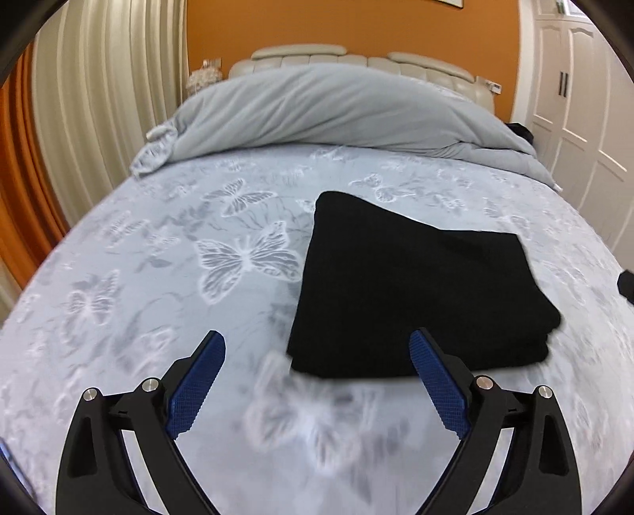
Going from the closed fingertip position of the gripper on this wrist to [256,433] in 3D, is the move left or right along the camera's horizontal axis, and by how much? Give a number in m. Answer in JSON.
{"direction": "left", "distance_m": 0.051}

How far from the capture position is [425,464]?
0.137 metres

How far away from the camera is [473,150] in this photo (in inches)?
27.43

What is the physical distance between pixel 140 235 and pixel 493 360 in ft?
1.807

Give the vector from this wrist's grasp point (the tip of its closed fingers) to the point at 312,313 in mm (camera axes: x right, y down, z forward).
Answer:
(-4, 4, 69)

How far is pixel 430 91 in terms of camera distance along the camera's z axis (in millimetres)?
597

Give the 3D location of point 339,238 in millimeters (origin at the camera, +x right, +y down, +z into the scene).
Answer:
(22, -28, 253)

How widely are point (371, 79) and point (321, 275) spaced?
0.676 meters

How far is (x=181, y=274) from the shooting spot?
296 millimetres

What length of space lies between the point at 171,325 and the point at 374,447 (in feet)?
0.785

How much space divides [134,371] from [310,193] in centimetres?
41.1

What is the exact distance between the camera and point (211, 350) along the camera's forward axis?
0.318 ft

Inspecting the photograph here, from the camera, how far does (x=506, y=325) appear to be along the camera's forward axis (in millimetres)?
171

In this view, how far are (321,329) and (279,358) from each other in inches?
2.41

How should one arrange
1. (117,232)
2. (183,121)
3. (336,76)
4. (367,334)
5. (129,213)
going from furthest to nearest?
(183,121)
(336,76)
(129,213)
(117,232)
(367,334)

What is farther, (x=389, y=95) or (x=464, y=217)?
(x=389, y=95)

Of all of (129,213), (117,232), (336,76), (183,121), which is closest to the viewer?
(117,232)

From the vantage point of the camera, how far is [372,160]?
2.030 ft

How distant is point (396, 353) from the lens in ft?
0.585

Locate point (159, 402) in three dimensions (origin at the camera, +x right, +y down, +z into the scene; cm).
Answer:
(-5.3, 4.6, 6.0)

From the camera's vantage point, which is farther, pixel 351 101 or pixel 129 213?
pixel 351 101

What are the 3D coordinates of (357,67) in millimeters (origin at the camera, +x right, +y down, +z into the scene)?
(124, -624, 575)

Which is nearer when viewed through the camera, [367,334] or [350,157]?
[367,334]

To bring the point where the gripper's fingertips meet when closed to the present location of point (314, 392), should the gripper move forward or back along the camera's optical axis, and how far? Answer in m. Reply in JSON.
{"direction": "forward", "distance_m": 0.063}

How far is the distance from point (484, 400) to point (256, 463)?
0.576 feet

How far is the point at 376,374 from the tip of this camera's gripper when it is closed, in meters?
0.100

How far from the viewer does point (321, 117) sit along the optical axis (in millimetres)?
615
